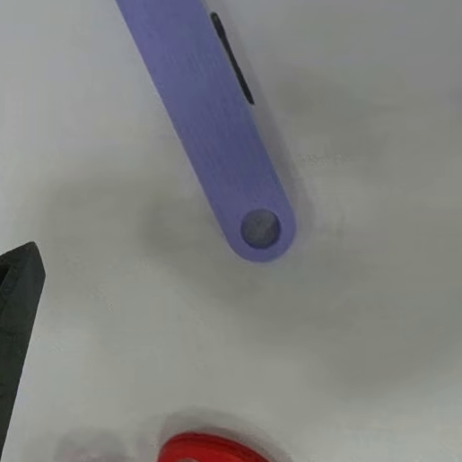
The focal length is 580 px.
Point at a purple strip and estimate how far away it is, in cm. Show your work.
Pixel: (237, 203)
Edge pixels: (171, 120), (241, 88)
Size in pixels = √((241 - 171)² + (120 - 88)²) = 77 px
Actual size ≈ 1.8 cm
Depth = focal length × actual size / size in pixels = 580 × 1.8 / 77 = 13.6 cm
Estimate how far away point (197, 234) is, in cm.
15.2
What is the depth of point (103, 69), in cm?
14.4
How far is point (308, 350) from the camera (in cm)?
15.8
